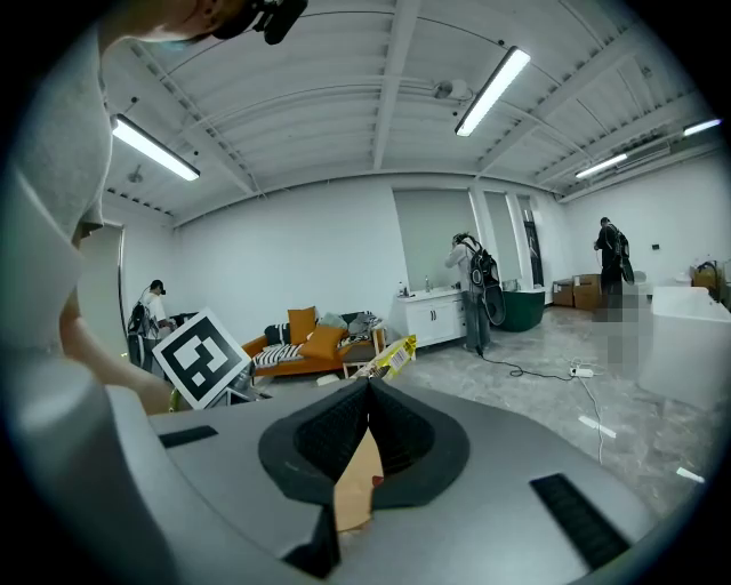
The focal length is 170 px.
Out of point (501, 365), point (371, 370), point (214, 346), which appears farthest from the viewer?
point (501, 365)

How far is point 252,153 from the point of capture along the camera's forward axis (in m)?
1.562

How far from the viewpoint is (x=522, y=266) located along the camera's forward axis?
2815mm

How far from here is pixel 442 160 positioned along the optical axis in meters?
2.308

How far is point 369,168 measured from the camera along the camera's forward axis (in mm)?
2245

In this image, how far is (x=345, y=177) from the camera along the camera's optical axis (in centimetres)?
238.2

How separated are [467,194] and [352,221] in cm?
225.7

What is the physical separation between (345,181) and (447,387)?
118.36 inches

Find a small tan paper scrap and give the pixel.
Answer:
(352, 481)

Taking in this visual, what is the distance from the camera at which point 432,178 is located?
8.265ft

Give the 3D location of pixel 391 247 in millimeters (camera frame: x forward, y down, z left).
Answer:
(2468, -698, -324)

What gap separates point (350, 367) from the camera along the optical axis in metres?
2.011

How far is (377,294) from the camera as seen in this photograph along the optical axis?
2.464m

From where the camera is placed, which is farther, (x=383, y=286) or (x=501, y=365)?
(x=383, y=286)

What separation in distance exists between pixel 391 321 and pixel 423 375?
0.970 metres

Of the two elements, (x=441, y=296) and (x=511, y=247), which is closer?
(x=441, y=296)

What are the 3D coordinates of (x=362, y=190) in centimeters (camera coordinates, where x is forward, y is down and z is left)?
(241.3, -161.5, 10.1)

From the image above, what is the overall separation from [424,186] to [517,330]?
274.4cm
